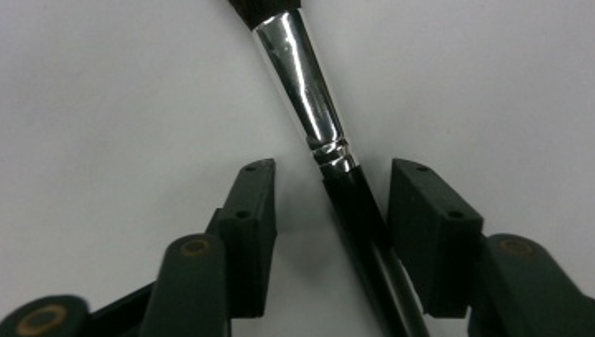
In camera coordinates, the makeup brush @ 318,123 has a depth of 91 mm.
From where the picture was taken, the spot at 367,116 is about 113 mm away.
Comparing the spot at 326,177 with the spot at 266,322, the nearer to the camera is the spot at 326,177.
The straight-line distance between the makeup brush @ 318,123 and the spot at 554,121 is 81 mm.
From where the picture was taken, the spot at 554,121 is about 113 mm away.
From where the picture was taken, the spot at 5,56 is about 110 mm away.
